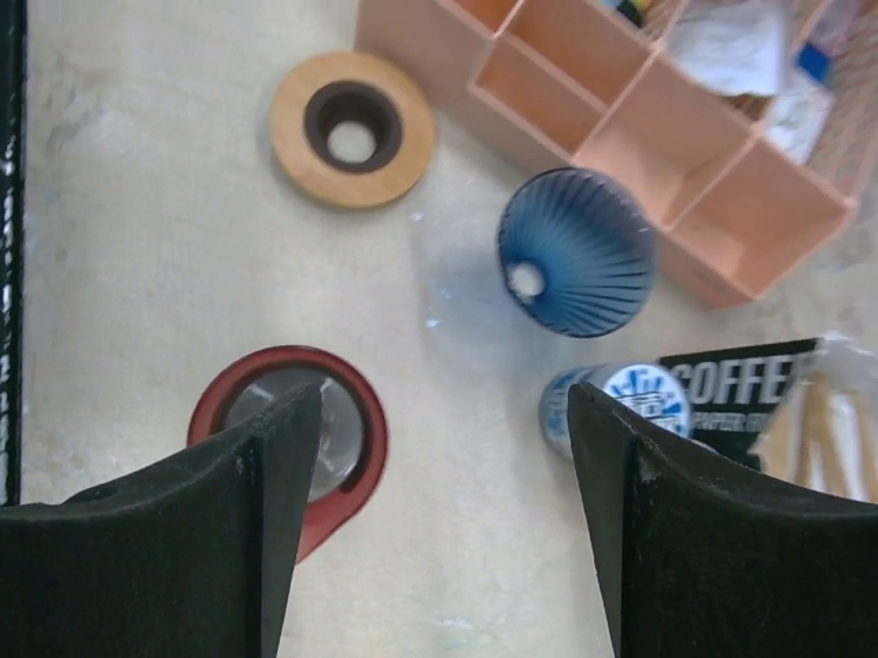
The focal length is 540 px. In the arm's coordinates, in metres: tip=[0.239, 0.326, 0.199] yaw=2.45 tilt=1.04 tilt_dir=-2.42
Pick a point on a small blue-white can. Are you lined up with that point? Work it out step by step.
Small blue-white can: at (648, 390)
Where the gripper would land if it went straight down: (368, 400)
Offset right in the image ≈ 0.151 m
Offset up in the image ≈ 0.004 m
Image right, in the arm's axes = (cos(yaw), sin(yaw)) = (cos(2.45), sin(2.45)) = (-0.770, 0.638)
Image up, in the arm's axes = (-sin(yaw), cos(yaw)) = (-0.638, -0.770)
Move = offset right * image right + offset up * image up = 0.151 * (-0.770, 0.638) + 0.004 * (-0.638, -0.770) = (-0.119, 0.093) m
Goal = tip + move = (0.239, 0.326) + (-0.119, 0.093) = (0.120, 0.419) m
Length of the move = sqrt((-0.119)^2 + 0.093^2) = 0.151 m
Lined up (within 0.02 m)? 0.151 >= 0.02, so no
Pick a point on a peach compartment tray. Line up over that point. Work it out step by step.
Peach compartment tray: at (556, 81)
Where the gripper would land if it went straight down: (368, 400)
Offset right in the image ≈ 0.106 m
Offset up in the image ≈ 0.193 m
Image right, in the arm's axes = (cos(yaw), sin(yaw)) = (cos(2.45), sin(2.45)) = (-0.770, 0.638)
Image up, in the arm's axes = (-sin(yaw), cos(yaw)) = (-0.638, -0.770)
Move = offset right * image right + offset up * image up = 0.106 * (-0.770, 0.638) + 0.193 * (-0.638, -0.770) = (-0.205, -0.081) m
Goal = tip + move = (0.239, 0.326) + (-0.205, -0.081) = (0.034, 0.245) m
Length of the move = sqrt((-0.205)^2 + (-0.081)^2) = 0.220 m
Lined up before the move (within 0.02 m)? 0.220 >= 0.02, so no
